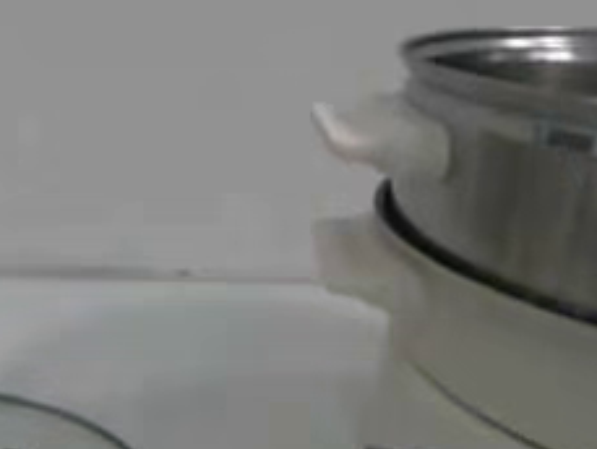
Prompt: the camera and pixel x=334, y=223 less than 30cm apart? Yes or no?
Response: no

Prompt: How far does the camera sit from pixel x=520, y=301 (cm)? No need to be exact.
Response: ~31cm

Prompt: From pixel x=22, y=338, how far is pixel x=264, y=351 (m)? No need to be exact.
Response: ~0.17m

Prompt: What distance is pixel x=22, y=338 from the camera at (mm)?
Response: ~567mm

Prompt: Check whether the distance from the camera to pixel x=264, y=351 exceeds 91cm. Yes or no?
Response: no

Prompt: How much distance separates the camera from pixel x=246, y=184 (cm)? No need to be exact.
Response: ~68cm

